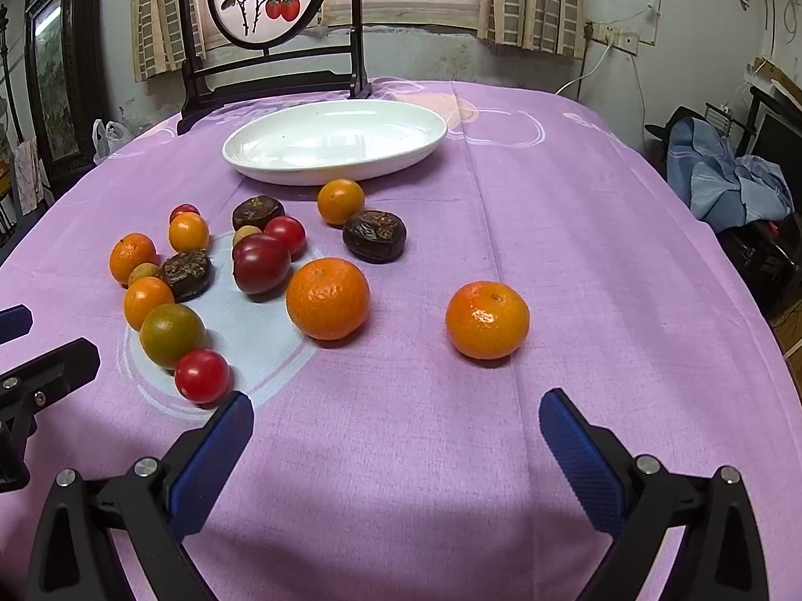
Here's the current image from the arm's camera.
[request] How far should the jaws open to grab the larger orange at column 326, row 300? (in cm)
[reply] around 4.4 cm
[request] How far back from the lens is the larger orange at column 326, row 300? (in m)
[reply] around 0.167 m
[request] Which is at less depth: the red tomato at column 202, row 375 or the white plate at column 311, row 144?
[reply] the red tomato
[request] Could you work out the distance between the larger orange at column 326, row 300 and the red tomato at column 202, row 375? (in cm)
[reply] around 7.4 cm
